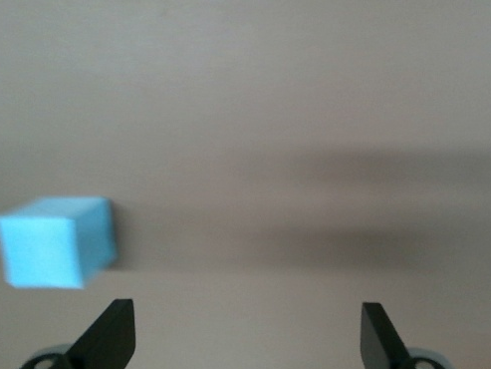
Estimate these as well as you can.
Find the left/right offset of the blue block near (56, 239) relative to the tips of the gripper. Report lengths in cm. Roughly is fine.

left: 17 cm

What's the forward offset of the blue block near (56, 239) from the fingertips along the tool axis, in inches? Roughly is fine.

6 in

